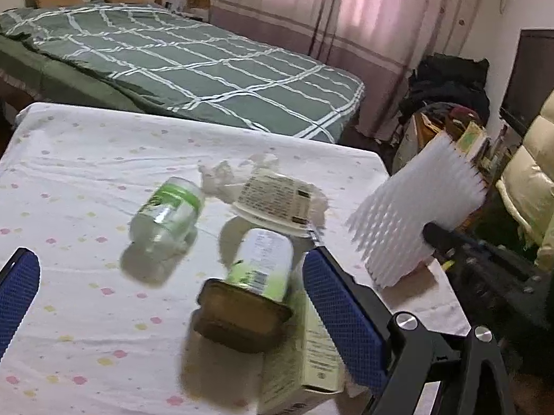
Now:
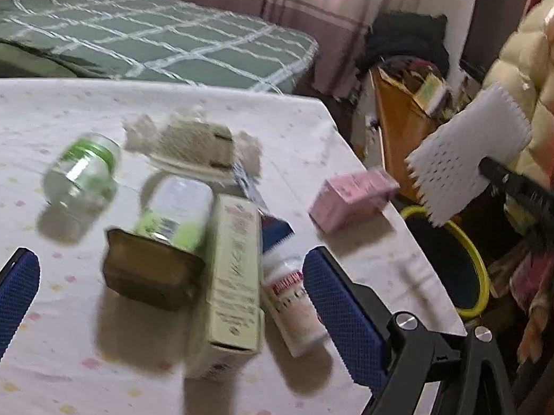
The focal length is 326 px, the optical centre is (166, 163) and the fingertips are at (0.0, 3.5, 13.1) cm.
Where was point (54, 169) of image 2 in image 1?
[142, 211]
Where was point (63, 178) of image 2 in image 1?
[150, 221]
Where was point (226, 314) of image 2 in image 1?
[316, 361]
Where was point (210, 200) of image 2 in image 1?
[291, 253]
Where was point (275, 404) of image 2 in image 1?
out of view
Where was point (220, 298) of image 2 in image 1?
[311, 347]
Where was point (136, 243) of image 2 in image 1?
[234, 294]
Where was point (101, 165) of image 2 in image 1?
[189, 212]
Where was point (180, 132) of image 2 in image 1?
[267, 186]
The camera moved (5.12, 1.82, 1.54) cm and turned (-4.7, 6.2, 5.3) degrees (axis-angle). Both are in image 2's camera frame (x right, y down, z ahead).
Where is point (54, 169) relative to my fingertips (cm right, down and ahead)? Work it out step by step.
In image 1: (142, 211)
Lens distortion: too large to triangulate
Depth ≈ 27.3 cm
Right of the camera ≈ -9.8 cm
Down from the camera ≈ 0.5 cm
Offset = (right, down, depth) − fingertips = (-9.8, 0.5, 27.3) − (0.0, 3.5, 13.1) = (-9.8, -3.0, 14.2) cm
Would closing now pinch that exact spot? no
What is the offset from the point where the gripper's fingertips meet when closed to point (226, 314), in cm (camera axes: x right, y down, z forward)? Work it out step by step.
In image 1: (316, 361)
Lens distortion: too large to triangulate
Depth ≈ 16.1 cm
Right of the camera ≈ 3.2 cm
Down from the camera ≈ 8.2 cm
Offset = (right, down, depth) − fingertips = (3.2, 8.2, 16.1) − (0.0, 3.5, 13.1) = (3.2, 4.7, 3.0) cm
Would closing now pinch that exact spot? no
